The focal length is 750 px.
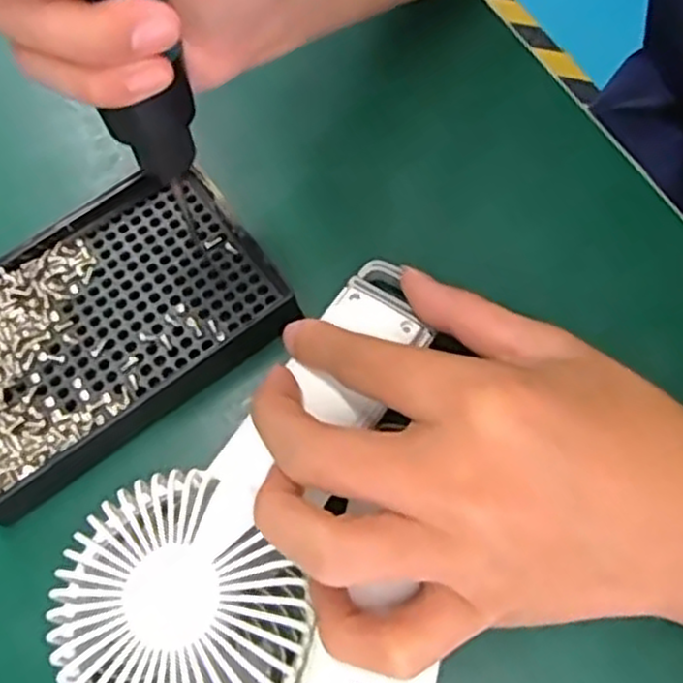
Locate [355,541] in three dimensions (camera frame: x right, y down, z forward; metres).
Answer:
(0.003, 0.054, 0.210)

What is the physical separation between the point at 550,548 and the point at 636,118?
0.28 m

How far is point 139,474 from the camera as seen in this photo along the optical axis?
0.963ft

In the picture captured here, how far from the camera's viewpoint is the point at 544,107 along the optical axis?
355 mm

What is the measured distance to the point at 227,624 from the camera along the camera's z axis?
9.12 inches

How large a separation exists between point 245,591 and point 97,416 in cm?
9.3

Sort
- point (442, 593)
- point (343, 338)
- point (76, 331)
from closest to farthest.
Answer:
point (442, 593) → point (343, 338) → point (76, 331)

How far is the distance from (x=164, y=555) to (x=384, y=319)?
111mm

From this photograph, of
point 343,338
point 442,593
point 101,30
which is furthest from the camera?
point 343,338

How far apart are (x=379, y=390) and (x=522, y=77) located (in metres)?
0.21

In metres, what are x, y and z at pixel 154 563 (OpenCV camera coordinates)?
(-0.058, 0.068, 0.237)

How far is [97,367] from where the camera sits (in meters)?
0.29

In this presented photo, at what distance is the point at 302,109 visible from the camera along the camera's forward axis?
351mm

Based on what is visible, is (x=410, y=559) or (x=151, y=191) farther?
(x=151, y=191)

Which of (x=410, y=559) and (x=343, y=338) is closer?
(x=410, y=559)

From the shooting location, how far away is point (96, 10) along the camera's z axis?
192 mm

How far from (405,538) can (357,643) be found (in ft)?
0.11

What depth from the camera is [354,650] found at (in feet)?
0.72

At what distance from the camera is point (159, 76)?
0.21m

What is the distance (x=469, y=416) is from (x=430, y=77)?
0.21 m

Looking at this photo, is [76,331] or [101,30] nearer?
[101,30]

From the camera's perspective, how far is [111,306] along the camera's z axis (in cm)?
29.9

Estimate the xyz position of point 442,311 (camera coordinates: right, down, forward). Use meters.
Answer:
(0.036, -0.012, 0.274)
